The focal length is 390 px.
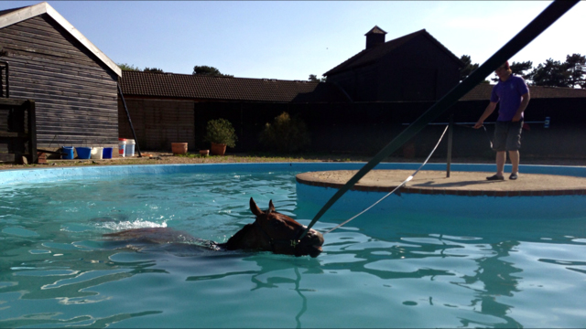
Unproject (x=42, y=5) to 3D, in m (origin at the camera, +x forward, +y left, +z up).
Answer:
(13.07, 8.34, 5.32)

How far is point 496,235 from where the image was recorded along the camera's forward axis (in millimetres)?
4570

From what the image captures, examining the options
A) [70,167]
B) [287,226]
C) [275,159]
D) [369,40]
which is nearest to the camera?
[287,226]

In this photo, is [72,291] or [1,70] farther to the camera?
[1,70]

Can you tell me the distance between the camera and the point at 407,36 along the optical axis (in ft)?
82.6

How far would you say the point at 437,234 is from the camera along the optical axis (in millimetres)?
4641

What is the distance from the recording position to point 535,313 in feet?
8.07

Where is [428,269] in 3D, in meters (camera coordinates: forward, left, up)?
(3.31, -1.14, -0.88)

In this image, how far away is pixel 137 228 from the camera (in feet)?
17.4

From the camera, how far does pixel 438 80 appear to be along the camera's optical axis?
2486 cm

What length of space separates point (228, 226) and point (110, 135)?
12.4m

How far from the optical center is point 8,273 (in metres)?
3.20

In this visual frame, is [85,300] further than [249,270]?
No

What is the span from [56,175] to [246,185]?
4.88 metres

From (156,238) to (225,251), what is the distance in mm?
998

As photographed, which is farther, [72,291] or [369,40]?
[369,40]

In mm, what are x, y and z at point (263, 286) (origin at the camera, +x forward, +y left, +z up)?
(2928, 222, -912)

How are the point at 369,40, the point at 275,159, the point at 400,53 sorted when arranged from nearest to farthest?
the point at 275,159, the point at 400,53, the point at 369,40

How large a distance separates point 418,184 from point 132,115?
1692cm

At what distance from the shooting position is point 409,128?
205 cm

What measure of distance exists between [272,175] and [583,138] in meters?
12.1

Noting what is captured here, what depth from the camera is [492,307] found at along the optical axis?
2.53m

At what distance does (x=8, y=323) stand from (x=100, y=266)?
1.10m
